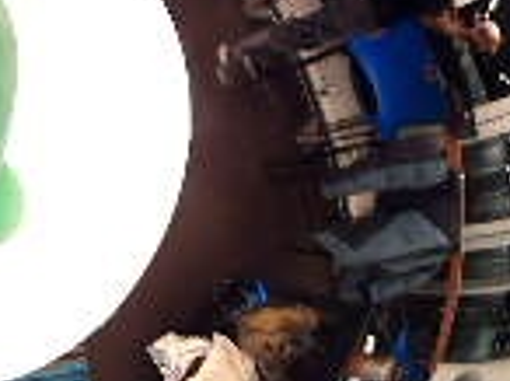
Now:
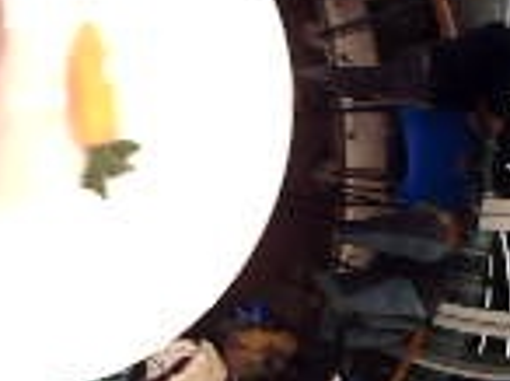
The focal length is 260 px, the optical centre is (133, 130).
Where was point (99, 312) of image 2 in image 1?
[7, 293]
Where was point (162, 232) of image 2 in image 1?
[50, 201]
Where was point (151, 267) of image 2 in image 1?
[49, 239]
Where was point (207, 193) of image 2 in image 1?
[93, 157]
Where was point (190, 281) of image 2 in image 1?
[101, 251]
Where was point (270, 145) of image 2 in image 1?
[162, 98]
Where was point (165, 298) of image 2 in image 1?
[77, 273]
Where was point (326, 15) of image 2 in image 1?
out of view
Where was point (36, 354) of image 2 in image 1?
out of view
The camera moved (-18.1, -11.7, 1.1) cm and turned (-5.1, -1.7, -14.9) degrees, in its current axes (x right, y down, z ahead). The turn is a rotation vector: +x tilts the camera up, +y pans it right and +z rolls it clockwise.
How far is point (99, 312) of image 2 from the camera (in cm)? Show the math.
Same point in image 1: (7, 293)
Lens distortion: too large to triangulate
Depth ≈ 34.2 cm
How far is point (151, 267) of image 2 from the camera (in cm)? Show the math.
Same point in image 1: (49, 239)
Lens distortion: too large to triangulate
Depth ≈ 37.8 cm
